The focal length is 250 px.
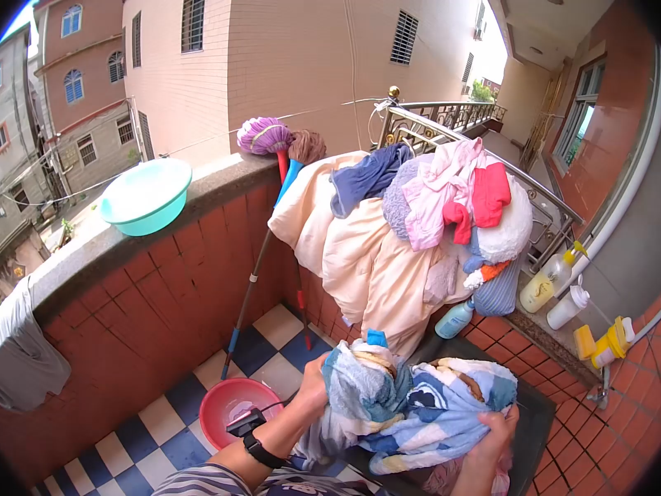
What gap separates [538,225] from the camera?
1391mm

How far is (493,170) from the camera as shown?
0.519 meters

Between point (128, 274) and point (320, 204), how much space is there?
0.707m

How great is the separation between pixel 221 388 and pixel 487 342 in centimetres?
118.4

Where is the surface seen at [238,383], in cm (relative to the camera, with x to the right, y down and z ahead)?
(-46.1, 68.4, 109.2)

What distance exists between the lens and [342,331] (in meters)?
1.393

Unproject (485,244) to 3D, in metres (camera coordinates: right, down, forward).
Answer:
(0.362, -0.008, 0.514)

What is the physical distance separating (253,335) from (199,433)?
2.281 ft

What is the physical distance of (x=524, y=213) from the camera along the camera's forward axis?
1.621 ft

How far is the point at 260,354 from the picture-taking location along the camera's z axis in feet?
4.502

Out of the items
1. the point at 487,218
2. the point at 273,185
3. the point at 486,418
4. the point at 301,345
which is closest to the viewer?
the point at 486,418

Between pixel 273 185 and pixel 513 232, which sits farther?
pixel 273 185

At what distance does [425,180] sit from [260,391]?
4.016 feet

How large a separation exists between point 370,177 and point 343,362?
54.7 cm

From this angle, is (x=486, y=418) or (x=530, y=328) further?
(x=530, y=328)

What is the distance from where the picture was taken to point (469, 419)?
24.1 cm

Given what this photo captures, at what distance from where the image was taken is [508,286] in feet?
1.772

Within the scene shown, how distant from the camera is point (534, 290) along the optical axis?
53.5cm

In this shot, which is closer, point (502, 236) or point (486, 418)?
point (486, 418)

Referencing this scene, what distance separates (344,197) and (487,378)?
626 millimetres

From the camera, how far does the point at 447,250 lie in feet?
2.109

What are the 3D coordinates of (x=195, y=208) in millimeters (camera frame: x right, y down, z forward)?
(-445, -131, 747)

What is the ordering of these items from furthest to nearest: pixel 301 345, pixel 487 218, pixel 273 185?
pixel 301 345, pixel 273 185, pixel 487 218
